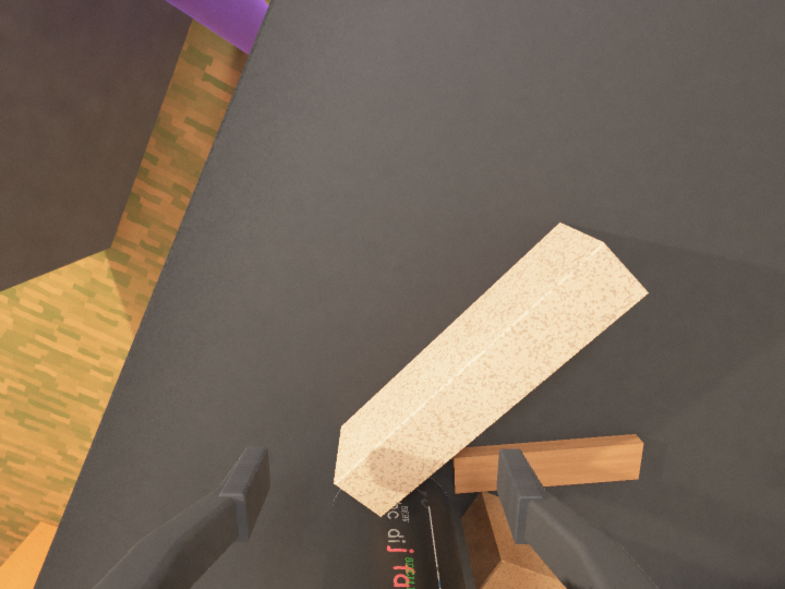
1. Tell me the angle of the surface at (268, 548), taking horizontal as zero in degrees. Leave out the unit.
0
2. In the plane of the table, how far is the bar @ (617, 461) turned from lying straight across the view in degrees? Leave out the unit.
4
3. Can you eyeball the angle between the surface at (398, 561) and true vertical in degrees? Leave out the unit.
0
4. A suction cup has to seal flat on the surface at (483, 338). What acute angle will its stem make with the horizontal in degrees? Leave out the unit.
0
